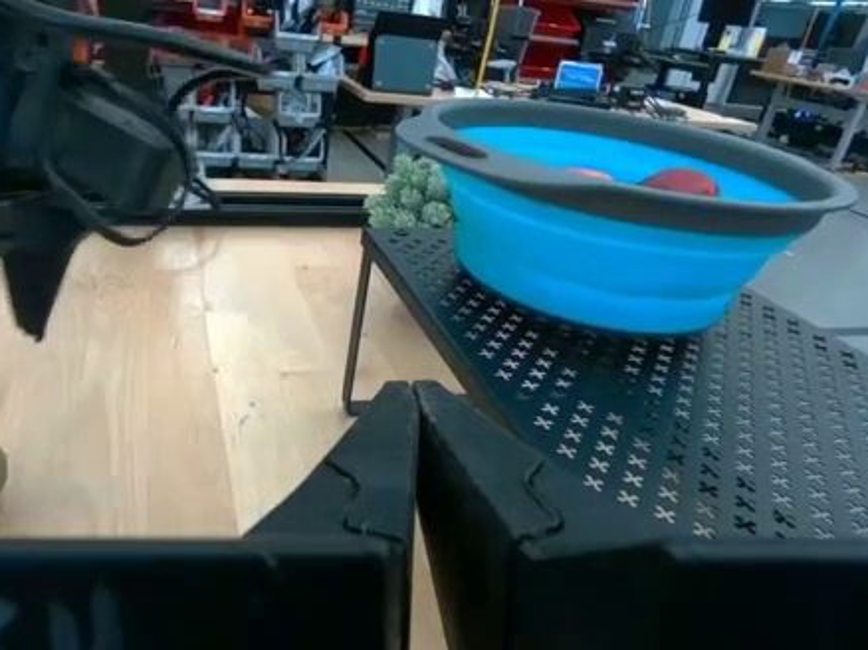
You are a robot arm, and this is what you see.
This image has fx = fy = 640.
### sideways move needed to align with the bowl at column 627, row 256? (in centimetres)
right 10.3 centimetres

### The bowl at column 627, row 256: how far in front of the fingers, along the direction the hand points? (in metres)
0.152 metres

